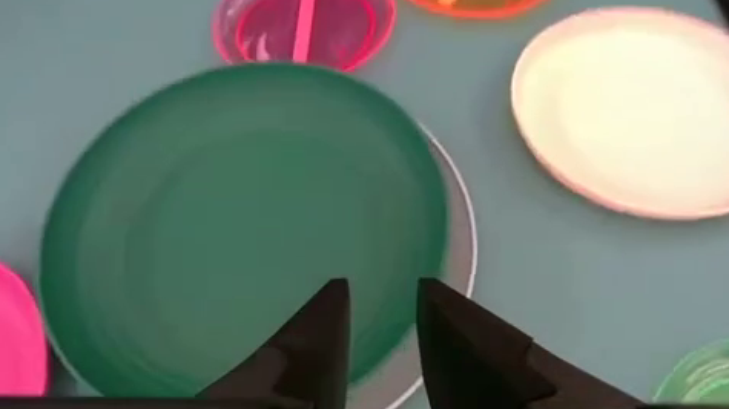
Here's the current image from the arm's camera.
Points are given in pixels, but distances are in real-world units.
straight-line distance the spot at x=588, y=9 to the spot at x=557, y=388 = 0.439 m
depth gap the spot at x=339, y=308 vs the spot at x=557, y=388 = 0.026 m
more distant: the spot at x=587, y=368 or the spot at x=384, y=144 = The spot at x=384, y=144
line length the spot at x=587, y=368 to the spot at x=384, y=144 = 0.181 m
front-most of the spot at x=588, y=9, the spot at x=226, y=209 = The spot at x=226, y=209
